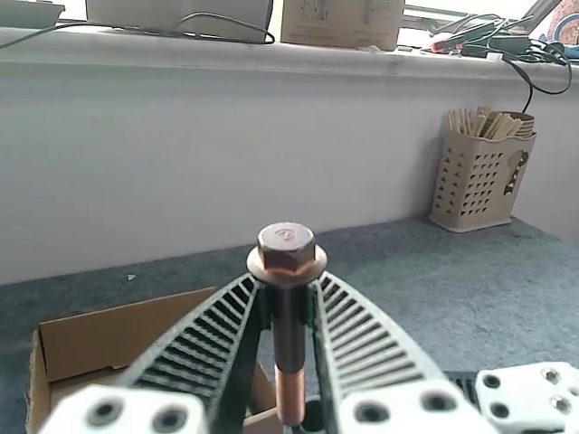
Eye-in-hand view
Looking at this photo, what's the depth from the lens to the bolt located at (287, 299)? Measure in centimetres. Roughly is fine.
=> 12
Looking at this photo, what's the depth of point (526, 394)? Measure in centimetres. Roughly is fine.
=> 13
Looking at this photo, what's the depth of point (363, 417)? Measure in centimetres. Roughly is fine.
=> 7
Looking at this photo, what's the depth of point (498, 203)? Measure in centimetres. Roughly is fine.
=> 71
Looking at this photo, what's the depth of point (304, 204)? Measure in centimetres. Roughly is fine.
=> 60
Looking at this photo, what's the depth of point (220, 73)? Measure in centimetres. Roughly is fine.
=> 47
